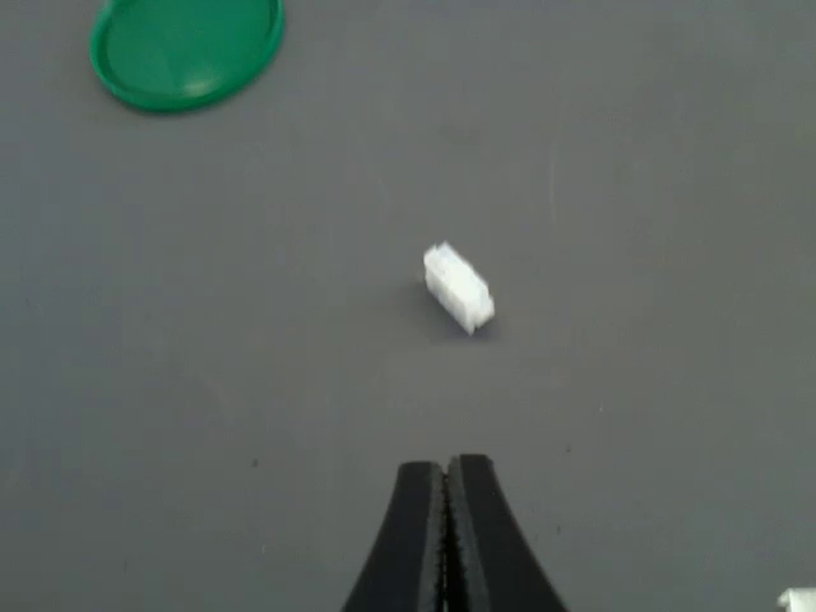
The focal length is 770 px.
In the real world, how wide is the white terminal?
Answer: 17 mm.
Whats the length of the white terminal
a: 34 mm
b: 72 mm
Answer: a
